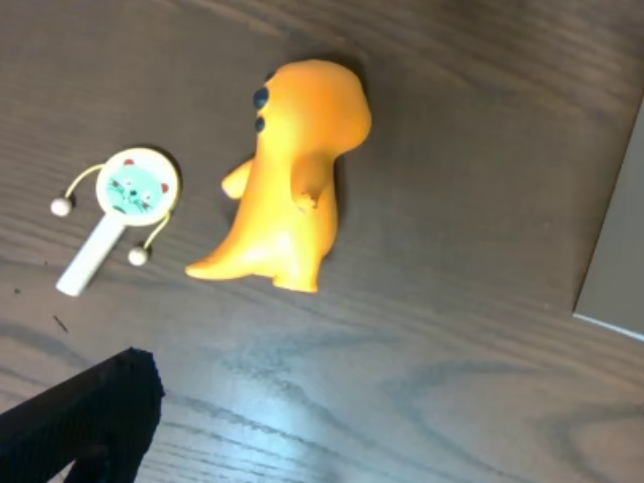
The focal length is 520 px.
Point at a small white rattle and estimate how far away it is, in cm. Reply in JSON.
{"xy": [139, 177], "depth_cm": 33.3}
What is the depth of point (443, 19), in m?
0.368
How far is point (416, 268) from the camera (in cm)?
35.2
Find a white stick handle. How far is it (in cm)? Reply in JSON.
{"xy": [107, 233], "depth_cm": 32.7}
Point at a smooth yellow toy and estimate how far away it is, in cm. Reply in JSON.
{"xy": [313, 125], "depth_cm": 29.4}
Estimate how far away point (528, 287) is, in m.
0.358
